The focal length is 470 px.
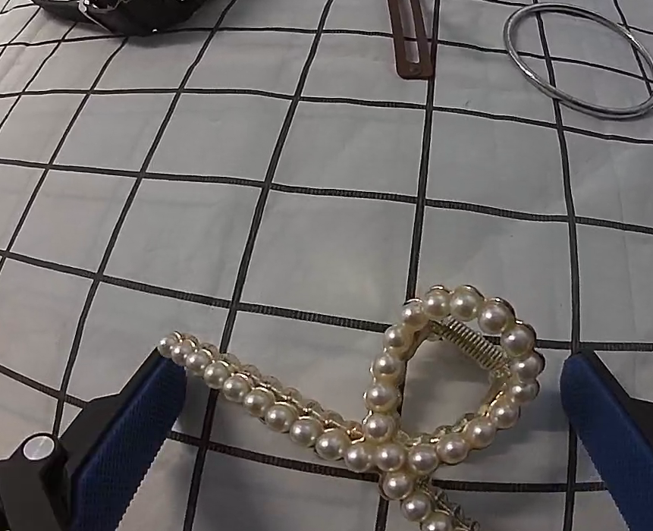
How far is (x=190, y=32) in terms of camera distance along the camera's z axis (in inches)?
7.15

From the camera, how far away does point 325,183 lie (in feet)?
0.463

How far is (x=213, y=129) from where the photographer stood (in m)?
0.155

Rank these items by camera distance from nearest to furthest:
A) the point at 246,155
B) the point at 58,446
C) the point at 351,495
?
the point at 58,446, the point at 351,495, the point at 246,155

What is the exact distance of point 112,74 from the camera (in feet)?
0.578

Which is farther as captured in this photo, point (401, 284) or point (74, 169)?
point (74, 169)

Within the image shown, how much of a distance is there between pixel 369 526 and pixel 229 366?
2.03 inches

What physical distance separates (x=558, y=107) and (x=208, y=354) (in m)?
0.143

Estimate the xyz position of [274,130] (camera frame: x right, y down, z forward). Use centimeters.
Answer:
(-1.8, -4.5, 15.2)

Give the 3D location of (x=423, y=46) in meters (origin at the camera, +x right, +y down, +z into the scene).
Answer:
(0.036, -0.084, 0.162)

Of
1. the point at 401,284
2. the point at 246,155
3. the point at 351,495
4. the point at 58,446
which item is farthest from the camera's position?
the point at 246,155

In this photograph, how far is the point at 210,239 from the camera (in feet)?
0.447

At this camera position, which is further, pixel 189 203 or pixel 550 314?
pixel 189 203

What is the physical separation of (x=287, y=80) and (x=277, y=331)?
94 millimetres

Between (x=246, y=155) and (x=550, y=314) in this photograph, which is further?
(x=246, y=155)

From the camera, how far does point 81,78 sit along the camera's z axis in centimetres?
17.8

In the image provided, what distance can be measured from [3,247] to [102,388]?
7.3 cm

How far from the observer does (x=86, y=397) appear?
119 millimetres

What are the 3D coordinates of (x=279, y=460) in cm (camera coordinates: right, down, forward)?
(-1.2, 4.9, 10.9)

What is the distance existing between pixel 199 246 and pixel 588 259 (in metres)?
0.116

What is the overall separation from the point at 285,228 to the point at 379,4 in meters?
0.117

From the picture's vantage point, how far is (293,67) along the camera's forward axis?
0.542ft

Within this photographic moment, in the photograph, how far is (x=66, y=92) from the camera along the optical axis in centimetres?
17.5
